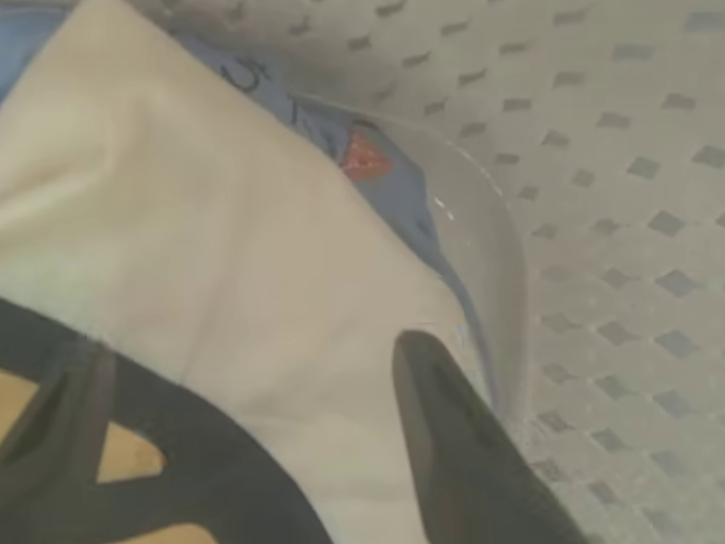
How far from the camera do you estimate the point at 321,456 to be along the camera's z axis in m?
0.126

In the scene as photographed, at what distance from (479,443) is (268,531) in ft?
0.186

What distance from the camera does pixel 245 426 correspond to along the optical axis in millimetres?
120

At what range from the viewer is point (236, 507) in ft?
0.403

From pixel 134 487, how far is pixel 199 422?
0.016m

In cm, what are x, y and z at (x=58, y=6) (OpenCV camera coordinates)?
(-5.8, -5.1, 13.3)

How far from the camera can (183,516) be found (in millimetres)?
121

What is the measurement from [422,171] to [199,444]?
8.4cm

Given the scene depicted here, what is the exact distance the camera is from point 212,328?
0.376 ft

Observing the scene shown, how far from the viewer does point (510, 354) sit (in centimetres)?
18.0

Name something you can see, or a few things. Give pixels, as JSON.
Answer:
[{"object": "clothes", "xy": [159, 183]}]

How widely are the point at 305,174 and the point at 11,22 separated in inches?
2.24

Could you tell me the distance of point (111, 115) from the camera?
0.344 ft

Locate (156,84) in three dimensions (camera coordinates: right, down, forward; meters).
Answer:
(-0.032, -0.029, 0.109)

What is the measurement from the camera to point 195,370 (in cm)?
11.5
